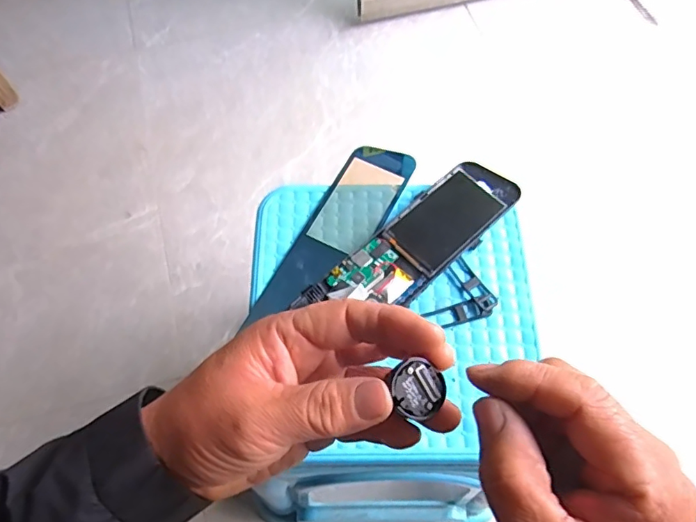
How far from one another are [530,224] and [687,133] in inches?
16.57

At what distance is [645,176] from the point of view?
4.061 feet

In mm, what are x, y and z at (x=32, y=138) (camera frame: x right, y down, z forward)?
(-688, -268, 1134)

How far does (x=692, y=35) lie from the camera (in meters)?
1.239

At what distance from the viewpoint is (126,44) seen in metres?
1.209

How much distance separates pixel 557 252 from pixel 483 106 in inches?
15.83

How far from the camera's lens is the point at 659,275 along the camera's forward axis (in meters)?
1.208

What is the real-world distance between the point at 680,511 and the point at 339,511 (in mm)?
562

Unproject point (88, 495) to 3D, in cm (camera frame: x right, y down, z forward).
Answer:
(-12.4, 11.2, 24.8)

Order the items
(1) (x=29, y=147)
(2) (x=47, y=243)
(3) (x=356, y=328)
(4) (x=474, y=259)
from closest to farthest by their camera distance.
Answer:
(3) (x=356, y=328), (4) (x=474, y=259), (2) (x=47, y=243), (1) (x=29, y=147)

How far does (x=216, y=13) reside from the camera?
50.28 inches

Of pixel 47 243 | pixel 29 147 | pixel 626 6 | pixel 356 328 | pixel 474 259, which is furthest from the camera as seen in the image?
pixel 626 6

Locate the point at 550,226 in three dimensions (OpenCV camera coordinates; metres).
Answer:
(0.509, -0.086, 1.306)

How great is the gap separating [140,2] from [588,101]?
113.7 cm

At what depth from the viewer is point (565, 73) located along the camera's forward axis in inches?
51.57

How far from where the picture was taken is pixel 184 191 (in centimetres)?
107.1

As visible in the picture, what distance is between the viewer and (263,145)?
1.113 metres

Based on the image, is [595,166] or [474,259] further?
[595,166]

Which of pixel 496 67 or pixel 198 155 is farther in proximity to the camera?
pixel 496 67

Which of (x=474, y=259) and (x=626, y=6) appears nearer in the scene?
(x=474, y=259)

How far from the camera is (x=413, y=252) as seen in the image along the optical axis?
0.486 meters

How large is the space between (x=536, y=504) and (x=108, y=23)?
1.391 m

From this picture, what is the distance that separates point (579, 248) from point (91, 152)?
3.714 ft
